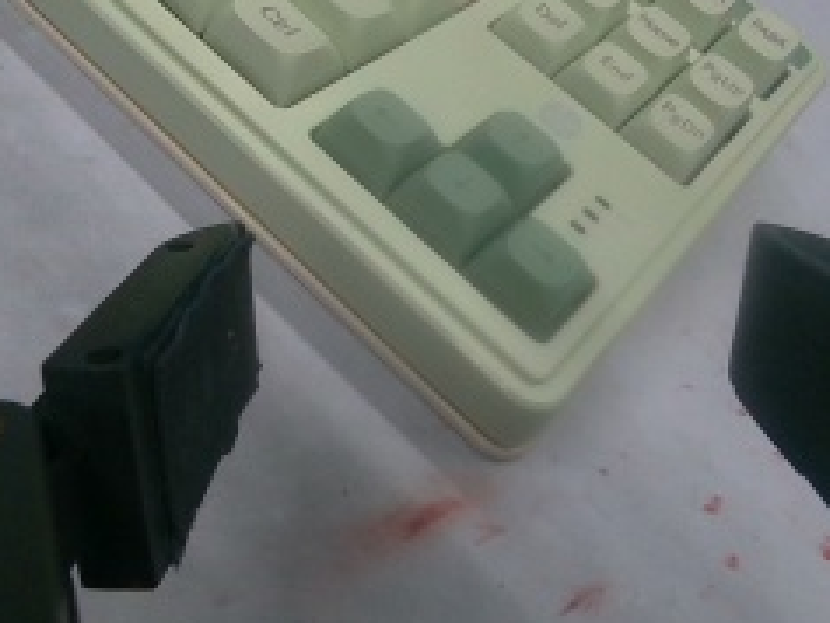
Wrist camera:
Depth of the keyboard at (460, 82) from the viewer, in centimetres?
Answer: 16.2 centimetres
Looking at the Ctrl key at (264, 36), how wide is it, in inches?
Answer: 0.9 inches
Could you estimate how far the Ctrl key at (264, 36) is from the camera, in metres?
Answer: 0.143 metres
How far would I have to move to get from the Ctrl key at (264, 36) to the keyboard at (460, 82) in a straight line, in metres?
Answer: 0.042 metres
